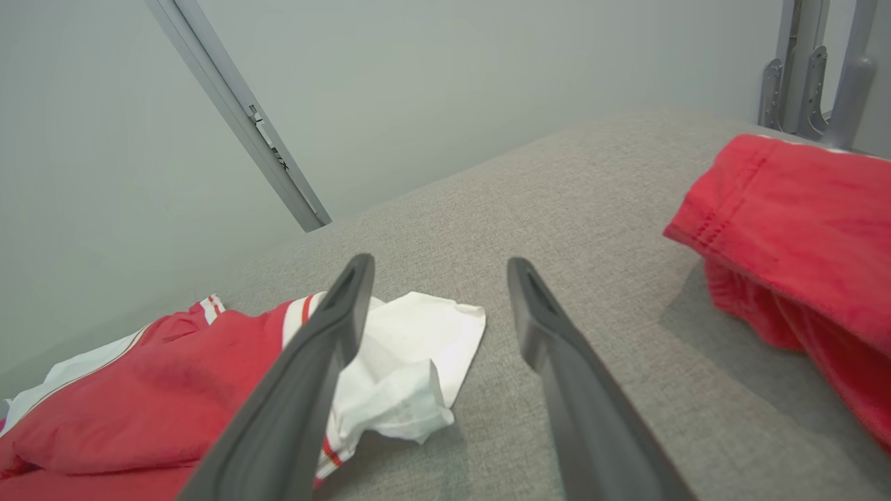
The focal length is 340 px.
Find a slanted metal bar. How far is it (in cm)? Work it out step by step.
Location: (237, 117)
Edge pixels: (224, 120), (256, 100)
Size in the image = √((256 − 224)² + (120 − 100)²) = 38 px
Real size ≈ 6.7 cm
Distance = focal length × real size ÷ size in the image = 340 × 6.7 ÷ 38 = 59.9 cm
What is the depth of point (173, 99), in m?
0.569
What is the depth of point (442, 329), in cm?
20.4
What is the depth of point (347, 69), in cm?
58.6
